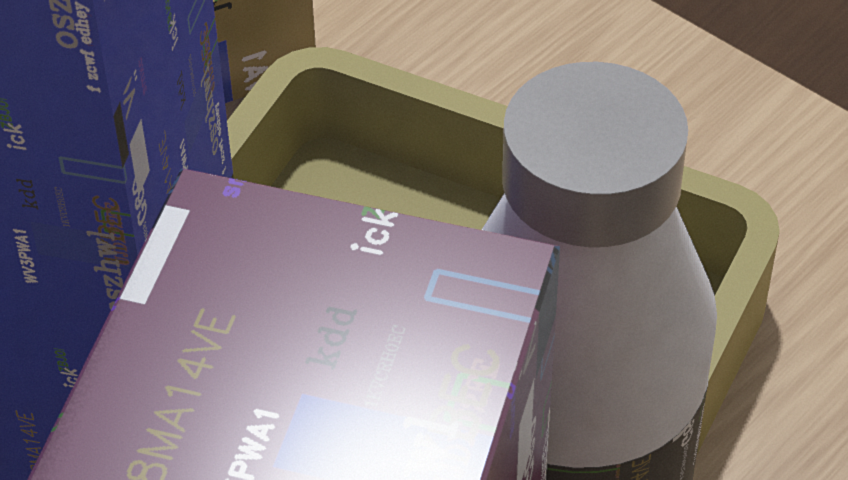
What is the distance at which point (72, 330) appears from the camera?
1.265ft

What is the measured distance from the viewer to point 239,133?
50.7 centimetres

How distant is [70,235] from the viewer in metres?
0.364

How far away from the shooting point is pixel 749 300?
471 mm

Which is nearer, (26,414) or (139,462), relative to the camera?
(139,462)

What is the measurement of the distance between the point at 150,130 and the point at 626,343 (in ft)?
0.299

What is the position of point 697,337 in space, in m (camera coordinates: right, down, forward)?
(0.048, 0.017, 0.357)

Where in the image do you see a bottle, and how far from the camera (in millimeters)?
[614,268], 339 millimeters

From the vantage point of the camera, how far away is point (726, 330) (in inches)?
18.29

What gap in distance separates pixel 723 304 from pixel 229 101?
157 mm

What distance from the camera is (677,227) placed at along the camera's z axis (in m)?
0.348

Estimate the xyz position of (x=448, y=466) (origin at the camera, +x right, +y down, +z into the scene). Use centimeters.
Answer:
(0.3, 3.2, 28.6)

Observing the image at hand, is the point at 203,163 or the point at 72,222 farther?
the point at 203,163

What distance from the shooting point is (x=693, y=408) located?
36.9 cm

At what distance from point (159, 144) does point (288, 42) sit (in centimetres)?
18.6

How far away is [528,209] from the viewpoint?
1.094ft

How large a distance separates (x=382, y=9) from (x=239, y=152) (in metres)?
0.093

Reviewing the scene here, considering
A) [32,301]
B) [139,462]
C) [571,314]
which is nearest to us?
[139,462]
